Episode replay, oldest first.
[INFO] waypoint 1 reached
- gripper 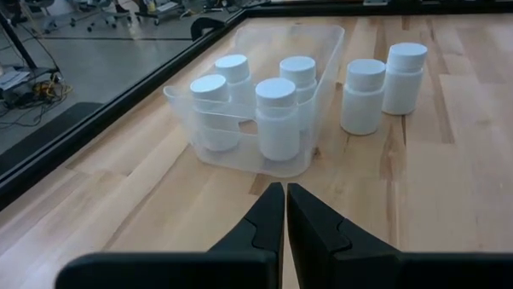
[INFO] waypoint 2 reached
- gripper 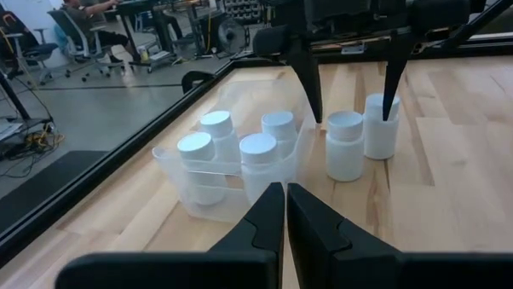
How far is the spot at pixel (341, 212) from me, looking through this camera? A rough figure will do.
10 inches

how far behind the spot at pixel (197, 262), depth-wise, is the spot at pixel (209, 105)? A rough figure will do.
19 inches

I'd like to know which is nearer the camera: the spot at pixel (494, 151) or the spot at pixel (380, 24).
The spot at pixel (380, 24)

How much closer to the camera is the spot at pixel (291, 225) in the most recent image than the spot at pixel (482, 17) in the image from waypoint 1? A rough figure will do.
17 inches

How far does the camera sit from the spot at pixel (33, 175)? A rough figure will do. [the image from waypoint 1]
12 inches

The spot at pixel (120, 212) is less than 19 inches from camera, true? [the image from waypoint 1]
Yes

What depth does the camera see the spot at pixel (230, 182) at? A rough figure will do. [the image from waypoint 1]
10 inches

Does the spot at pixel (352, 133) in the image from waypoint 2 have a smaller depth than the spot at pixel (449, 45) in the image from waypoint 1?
Yes

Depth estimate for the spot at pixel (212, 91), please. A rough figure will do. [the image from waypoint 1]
10 inches

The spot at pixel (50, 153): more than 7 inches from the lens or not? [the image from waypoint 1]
Yes

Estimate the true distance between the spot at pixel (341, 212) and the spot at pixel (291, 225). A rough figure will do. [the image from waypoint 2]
7 inches

